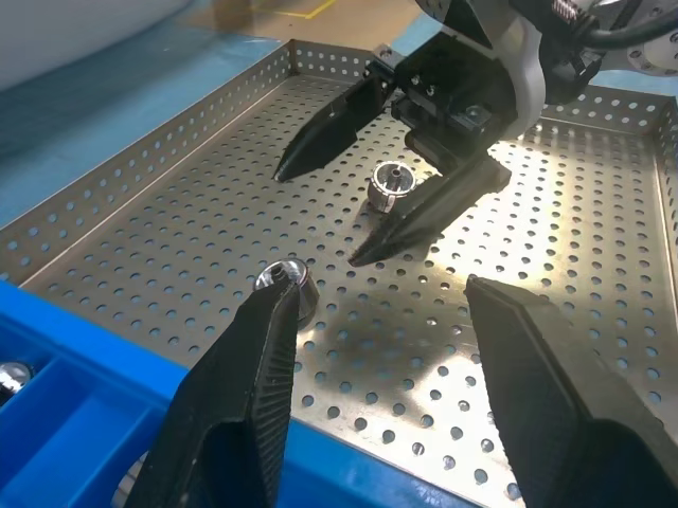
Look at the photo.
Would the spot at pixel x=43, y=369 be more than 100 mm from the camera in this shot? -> Yes
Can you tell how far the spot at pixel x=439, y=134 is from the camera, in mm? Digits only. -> 199
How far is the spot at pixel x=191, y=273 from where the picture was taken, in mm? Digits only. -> 275
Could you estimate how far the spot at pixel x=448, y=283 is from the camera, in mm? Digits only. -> 264
